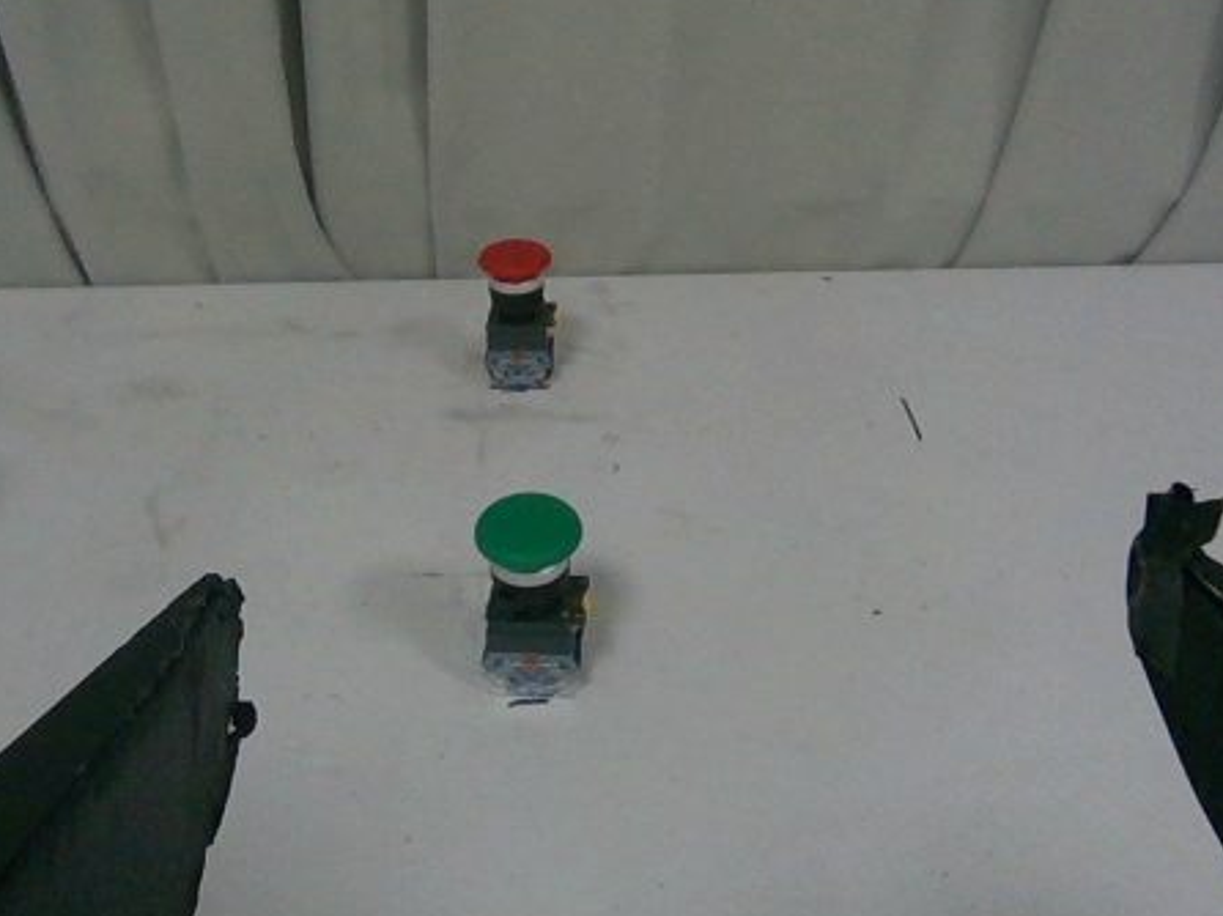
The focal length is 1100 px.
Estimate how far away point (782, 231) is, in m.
0.677
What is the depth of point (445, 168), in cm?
64.4
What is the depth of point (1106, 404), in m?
0.569
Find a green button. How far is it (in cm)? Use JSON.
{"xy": [527, 533], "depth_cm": 37.8}
